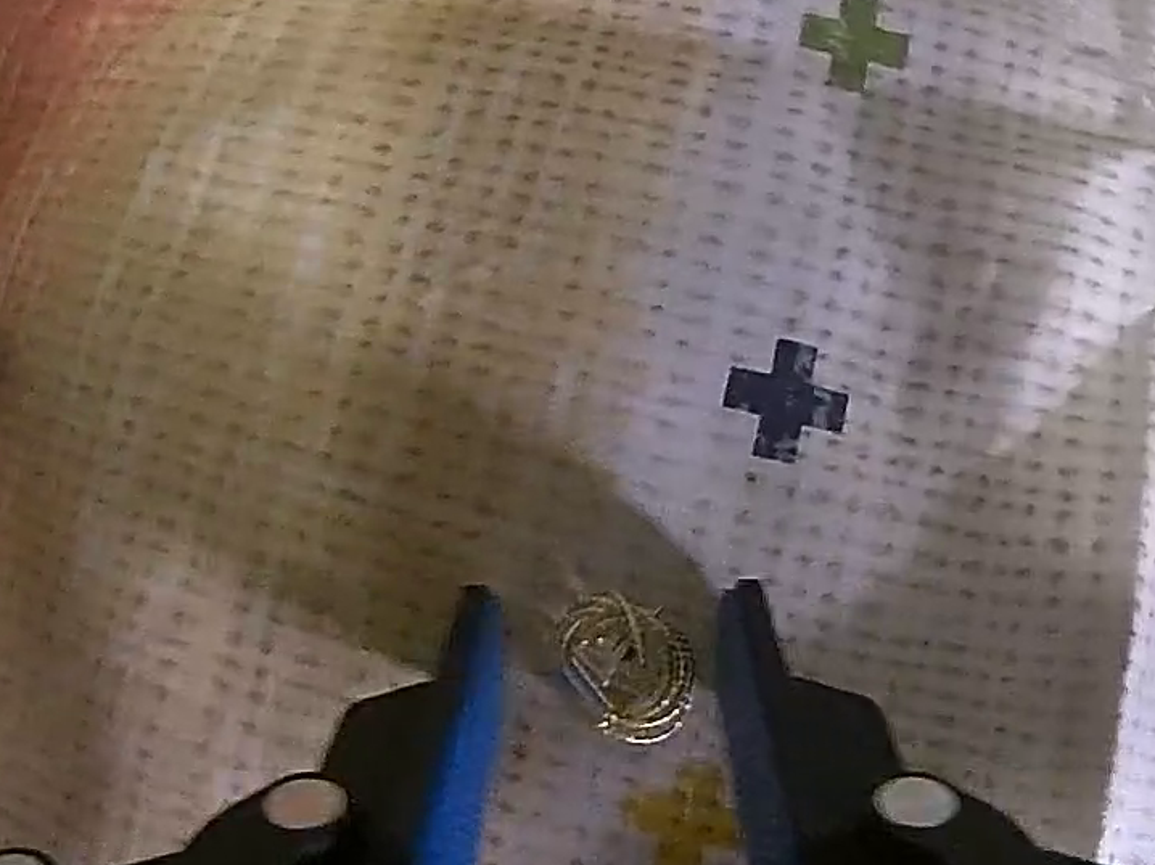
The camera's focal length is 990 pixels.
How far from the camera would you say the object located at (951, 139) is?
Approximately 13.9 cm.
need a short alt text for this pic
A robot gripper with open jaws around a small gold-coloured wire-like coil on a pale fabric with coloured crosses.
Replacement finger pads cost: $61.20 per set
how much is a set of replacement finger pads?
A set of replacement finger pads costs $61.20.
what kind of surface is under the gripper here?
It's a pale, dimpled fabric-like sheet printed with coloured plus shapes.
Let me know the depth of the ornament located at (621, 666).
Approximately 12.0 cm.
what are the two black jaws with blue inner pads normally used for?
They're used for gripping and picking up objects.
